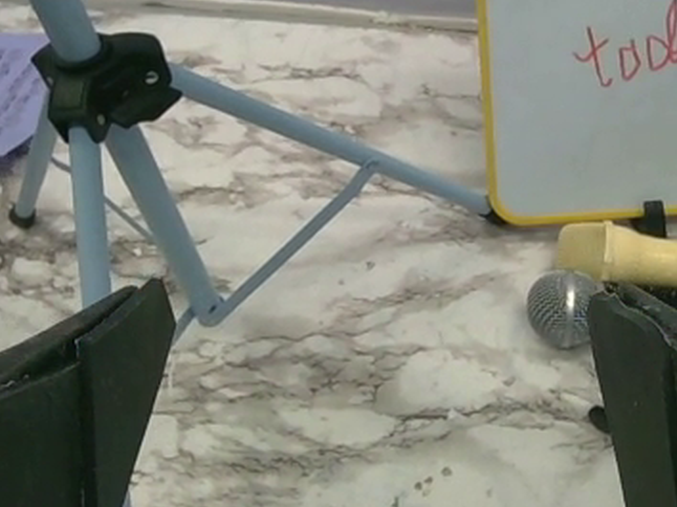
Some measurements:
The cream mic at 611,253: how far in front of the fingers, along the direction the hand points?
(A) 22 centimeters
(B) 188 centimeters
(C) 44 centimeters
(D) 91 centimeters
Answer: A
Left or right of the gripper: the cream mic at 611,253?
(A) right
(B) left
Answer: A
